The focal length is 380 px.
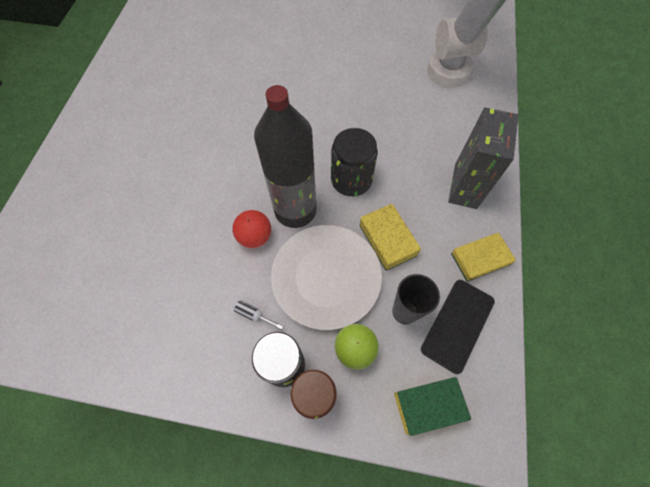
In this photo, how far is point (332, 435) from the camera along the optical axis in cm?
61.3

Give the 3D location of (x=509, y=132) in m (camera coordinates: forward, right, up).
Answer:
(0.644, 0.314, 0.188)

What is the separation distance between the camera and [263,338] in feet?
1.864

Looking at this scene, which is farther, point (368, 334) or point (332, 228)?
point (332, 228)

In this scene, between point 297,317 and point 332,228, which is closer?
point 297,317

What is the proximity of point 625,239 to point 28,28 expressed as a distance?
3.180 meters

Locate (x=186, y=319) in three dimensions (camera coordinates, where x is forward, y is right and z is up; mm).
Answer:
(691, -252, -138)

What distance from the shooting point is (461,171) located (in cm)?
72.8

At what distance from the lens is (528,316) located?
1445 mm

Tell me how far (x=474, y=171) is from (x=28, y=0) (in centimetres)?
252.8

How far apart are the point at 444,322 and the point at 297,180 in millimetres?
360

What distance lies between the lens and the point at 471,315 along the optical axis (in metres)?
0.682

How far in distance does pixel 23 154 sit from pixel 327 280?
5.996 feet

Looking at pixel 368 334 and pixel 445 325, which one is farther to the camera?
pixel 445 325

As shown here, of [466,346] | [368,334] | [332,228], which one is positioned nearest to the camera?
[368,334]

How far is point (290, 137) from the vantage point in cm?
53.6

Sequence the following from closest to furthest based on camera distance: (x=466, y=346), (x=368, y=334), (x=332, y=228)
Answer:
1. (x=368, y=334)
2. (x=466, y=346)
3. (x=332, y=228)

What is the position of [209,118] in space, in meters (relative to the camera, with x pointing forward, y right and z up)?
(0.880, -0.269, 0.289)

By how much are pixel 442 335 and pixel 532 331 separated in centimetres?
96.2

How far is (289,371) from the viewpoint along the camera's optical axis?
54.8 cm

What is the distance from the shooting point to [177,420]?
62.3 cm

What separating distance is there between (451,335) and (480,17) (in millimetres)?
606

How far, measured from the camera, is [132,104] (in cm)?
90.0
